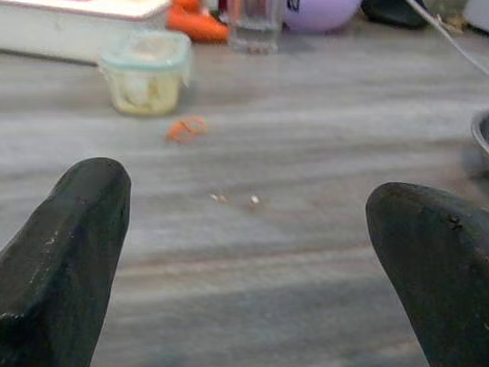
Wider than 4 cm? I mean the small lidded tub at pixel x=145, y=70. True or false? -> True
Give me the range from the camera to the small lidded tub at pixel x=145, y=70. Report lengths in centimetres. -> 30.6 cm
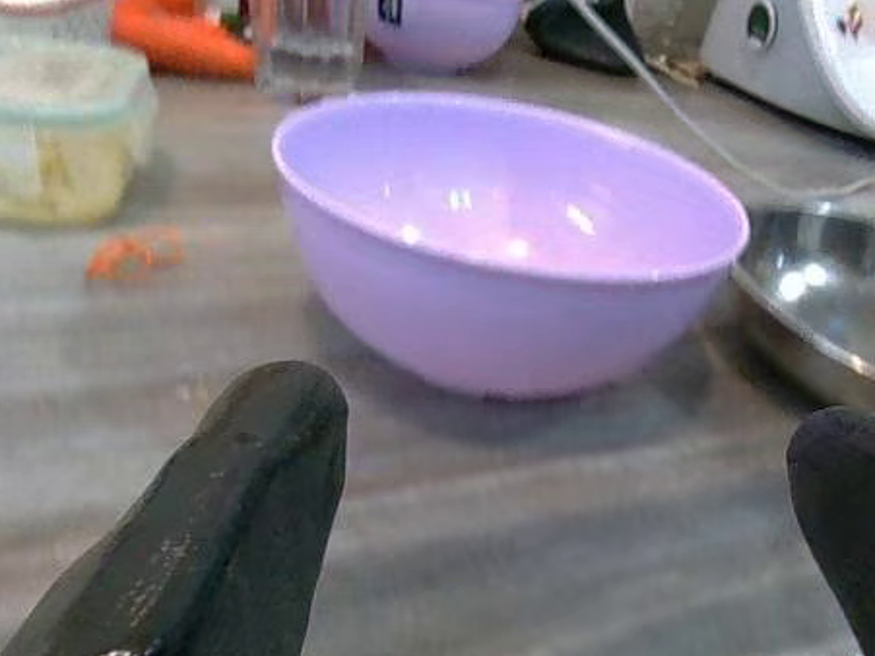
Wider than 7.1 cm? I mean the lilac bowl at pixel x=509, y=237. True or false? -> True
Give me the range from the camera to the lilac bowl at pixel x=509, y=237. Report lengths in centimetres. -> 29.8 cm
